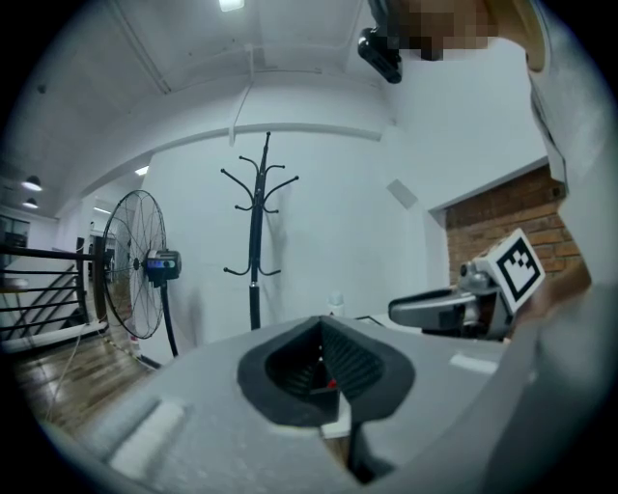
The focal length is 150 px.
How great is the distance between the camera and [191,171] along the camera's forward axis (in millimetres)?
904

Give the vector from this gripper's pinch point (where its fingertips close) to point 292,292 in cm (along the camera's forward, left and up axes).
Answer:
(74.7, 14.3, -23.9)

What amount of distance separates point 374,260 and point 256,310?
762mm

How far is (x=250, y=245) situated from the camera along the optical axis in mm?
660

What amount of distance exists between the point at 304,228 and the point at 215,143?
3.579ft

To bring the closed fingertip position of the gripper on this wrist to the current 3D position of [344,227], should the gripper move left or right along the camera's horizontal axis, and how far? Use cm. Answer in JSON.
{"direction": "right", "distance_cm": 18.9}

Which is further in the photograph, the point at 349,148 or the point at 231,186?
the point at 349,148

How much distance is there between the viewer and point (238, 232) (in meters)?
0.875

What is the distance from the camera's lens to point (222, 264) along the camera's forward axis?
840 mm

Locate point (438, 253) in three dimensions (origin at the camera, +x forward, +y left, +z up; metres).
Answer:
(0.823, -0.857, -0.057)

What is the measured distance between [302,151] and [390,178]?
0.700 m

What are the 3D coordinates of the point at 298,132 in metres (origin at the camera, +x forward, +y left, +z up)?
(1.020, 0.127, 0.926)

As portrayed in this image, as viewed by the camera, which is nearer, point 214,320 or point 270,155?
point 214,320

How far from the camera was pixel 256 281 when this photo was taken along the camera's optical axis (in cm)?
65.6

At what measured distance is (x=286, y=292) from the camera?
85.4 centimetres

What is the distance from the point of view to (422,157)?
826 mm

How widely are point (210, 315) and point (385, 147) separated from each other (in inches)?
72.29

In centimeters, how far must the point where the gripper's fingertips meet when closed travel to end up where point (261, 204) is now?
69.1

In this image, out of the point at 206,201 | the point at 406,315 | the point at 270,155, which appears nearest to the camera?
the point at 406,315

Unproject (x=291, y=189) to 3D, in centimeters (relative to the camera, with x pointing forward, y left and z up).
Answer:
(94.4, 15.7, 37.7)

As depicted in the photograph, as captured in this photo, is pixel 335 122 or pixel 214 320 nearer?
pixel 214 320

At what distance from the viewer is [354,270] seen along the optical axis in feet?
2.967

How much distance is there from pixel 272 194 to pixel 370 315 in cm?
100.2

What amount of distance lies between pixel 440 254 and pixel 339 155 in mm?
1036

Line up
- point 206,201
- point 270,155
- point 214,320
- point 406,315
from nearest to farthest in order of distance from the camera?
point 406,315
point 214,320
point 206,201
point 270,155

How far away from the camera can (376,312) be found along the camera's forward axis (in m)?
0.878

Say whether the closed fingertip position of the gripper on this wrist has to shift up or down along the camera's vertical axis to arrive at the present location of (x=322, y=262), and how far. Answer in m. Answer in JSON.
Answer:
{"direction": "down", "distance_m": 0.058}
